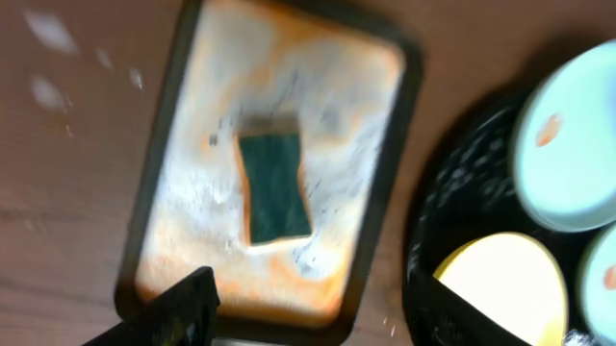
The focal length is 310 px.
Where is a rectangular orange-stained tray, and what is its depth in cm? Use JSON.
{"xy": [304, 61], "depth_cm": 25.8}
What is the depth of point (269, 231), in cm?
24.9
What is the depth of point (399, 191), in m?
0.299
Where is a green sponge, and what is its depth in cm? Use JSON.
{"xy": [270, 150], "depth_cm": 23.9}
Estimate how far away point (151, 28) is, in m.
0.241
